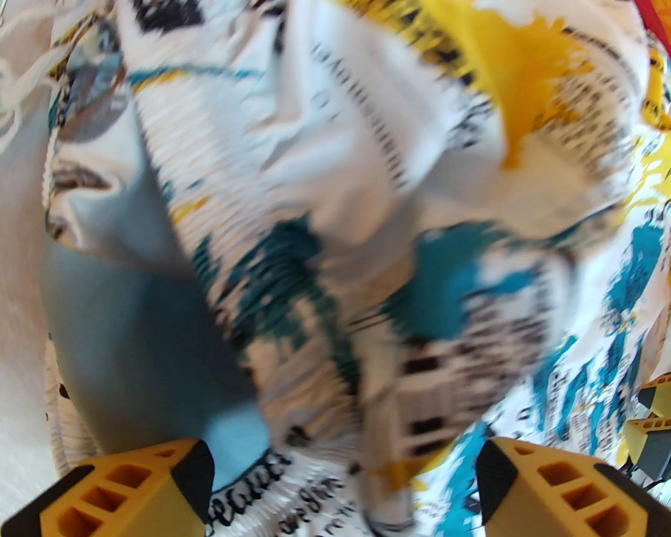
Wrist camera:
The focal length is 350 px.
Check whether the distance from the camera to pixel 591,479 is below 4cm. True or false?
False.
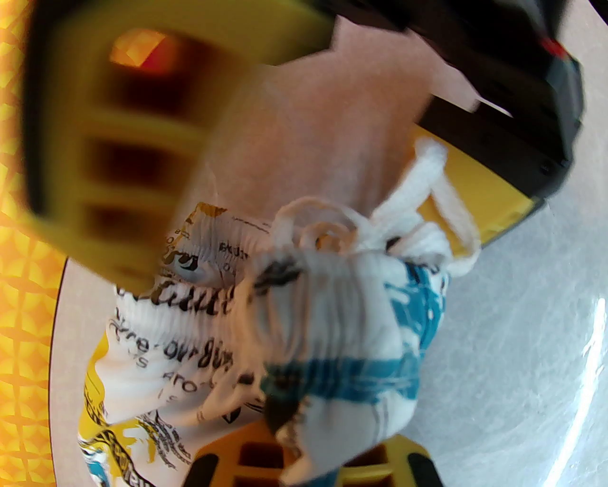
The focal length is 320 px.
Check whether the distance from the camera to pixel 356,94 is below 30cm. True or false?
True.
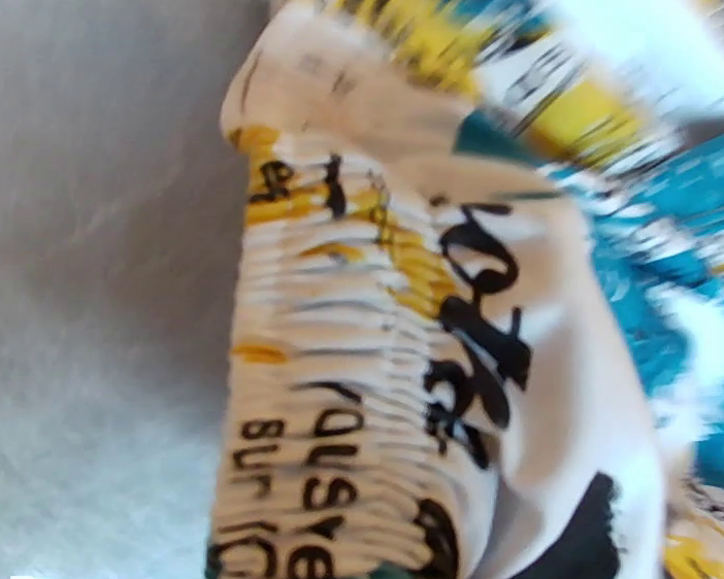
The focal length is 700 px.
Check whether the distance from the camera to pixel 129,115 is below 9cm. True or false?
False.
